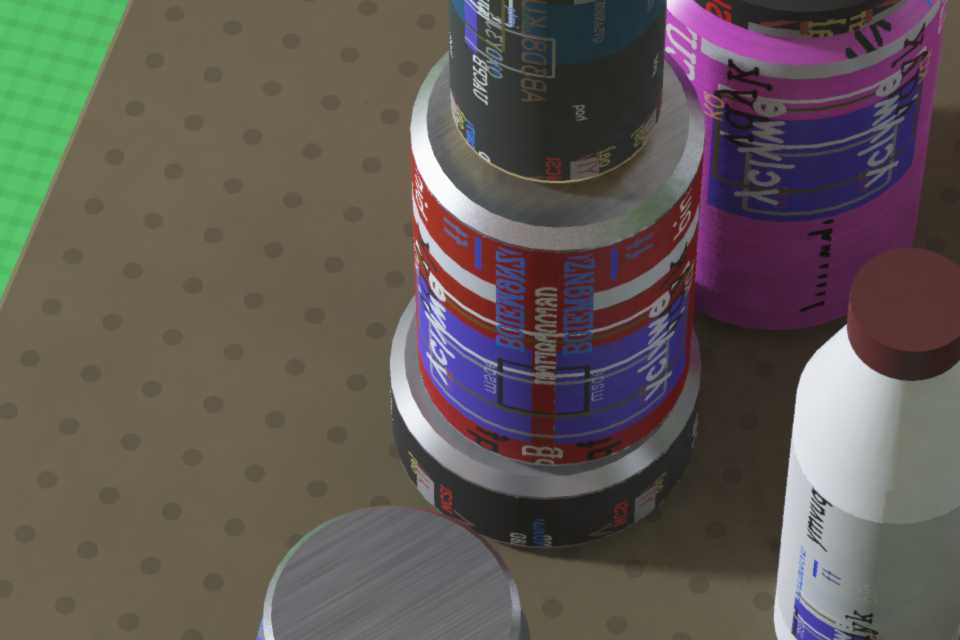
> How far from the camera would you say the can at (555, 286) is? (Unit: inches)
42.2 inches
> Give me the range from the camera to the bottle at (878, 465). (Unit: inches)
41.5 inches
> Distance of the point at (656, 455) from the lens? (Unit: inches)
45.4 inches
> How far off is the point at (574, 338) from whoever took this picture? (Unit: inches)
43.0 inches
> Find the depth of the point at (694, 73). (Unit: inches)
44.2 inches
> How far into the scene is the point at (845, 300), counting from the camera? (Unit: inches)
47.3 inches
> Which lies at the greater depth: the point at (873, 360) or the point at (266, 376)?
The point at (266, 376)
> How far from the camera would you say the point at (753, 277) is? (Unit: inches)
46.7 inches
